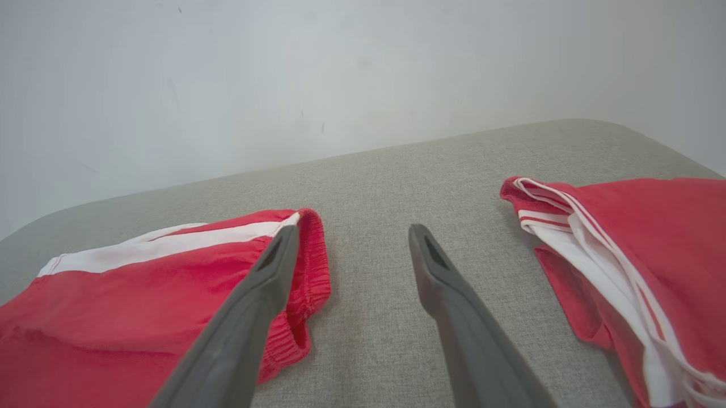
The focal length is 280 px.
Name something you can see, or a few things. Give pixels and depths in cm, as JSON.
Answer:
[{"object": "garment", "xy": [142, 283], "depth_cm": 22.0}]

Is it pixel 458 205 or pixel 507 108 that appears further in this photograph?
pixel 507 108

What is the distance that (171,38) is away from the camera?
455 mm

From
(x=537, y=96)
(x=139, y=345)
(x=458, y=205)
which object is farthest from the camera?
(x=537, y=96)

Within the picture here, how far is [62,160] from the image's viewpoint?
0.594 m

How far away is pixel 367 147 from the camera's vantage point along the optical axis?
55.7 centimetres

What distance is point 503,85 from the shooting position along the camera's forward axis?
0.481 metres

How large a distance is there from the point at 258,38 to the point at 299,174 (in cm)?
26.5

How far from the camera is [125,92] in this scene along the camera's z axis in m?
0.506

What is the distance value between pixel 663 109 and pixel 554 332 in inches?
24.08

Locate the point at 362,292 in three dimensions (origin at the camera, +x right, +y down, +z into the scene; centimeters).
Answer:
(0.0, 6.2, 19.1)

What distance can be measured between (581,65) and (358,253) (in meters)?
0.520

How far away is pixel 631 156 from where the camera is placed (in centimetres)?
27.7

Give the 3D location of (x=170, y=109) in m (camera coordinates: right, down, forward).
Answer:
(-0.370, -0.179, 0.524)

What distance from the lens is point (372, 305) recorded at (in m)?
0.182

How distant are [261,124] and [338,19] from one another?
237 mm

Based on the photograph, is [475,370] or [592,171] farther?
[592,171]

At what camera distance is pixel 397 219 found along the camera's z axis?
0.805 feet
